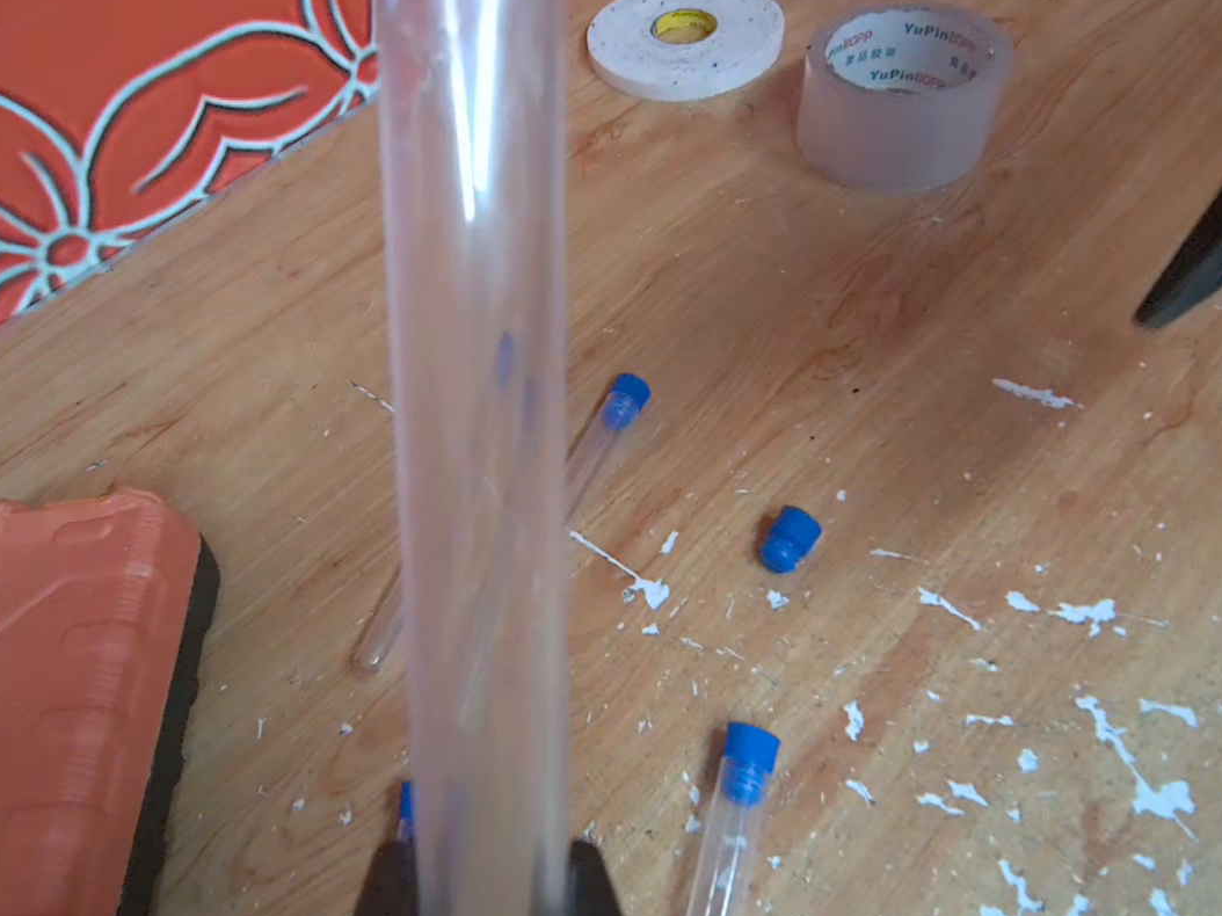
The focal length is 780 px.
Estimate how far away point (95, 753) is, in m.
0.23
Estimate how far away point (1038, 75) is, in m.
0.43
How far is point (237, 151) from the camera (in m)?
0.52
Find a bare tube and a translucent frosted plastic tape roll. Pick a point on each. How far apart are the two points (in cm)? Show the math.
Bare tube: pixel (506, 836), depth ≈ 6.6 cm
Translucent frosted plastic tape roll: pixel (907, 68), depth ≈ 40.0 cm
Offset across the image ≈ 29.4 cm
Depth offset = 40.0 - 6.6 = 33.4 cm
Distance = √(offset across the image² + depth offset²) = √(29.4² + 33.4²) = 44.5 cm
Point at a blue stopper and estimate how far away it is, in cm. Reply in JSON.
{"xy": [791, 542], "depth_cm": 28.0}
